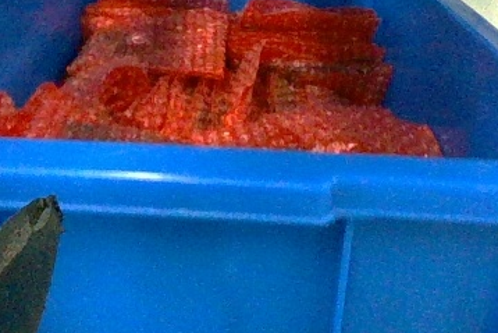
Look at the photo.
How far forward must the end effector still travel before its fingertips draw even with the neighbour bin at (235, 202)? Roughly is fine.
6 centimeters
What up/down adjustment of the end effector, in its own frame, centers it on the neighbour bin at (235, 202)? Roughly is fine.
down: 5 centimeters
